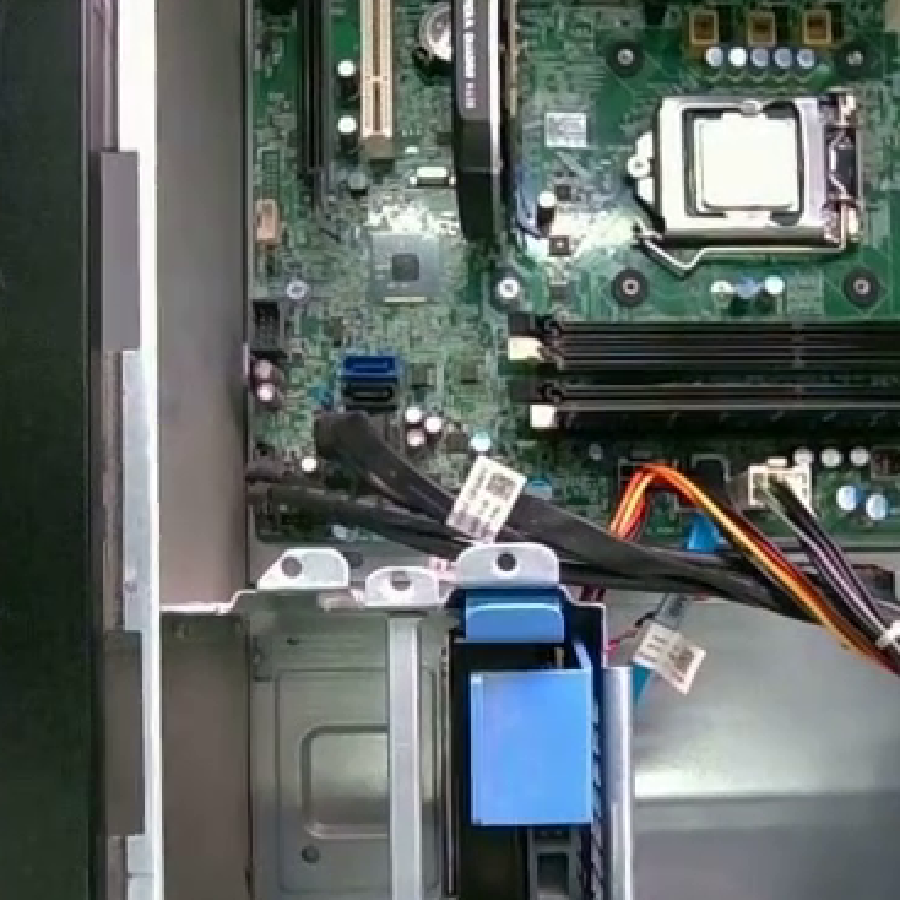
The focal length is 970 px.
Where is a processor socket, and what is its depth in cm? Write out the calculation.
Location: (736, 175)
Edges: (634, 185), (857, 179)
Apparent size = √((857 - 634)² + (185 - 179)²) = 223 px
True size ≈ 7.2 cm
Depth = focal length × true size / apparent size = 970 × 7.2 / 223 = 31.3 cm
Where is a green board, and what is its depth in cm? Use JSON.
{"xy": [376, 263], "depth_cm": 30.5}
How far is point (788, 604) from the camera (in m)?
0.259
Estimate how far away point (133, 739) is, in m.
0.151
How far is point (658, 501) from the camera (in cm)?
29.7
